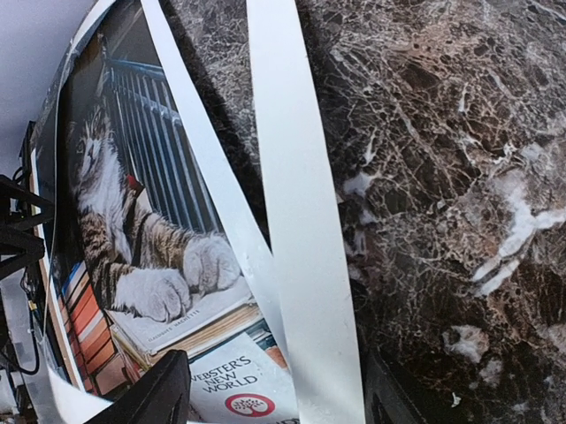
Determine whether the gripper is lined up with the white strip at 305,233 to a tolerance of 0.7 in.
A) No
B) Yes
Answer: A
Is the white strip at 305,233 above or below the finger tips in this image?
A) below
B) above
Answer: B
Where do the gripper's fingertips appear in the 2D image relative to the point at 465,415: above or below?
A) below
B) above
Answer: B
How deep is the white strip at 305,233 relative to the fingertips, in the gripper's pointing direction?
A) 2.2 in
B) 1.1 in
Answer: B
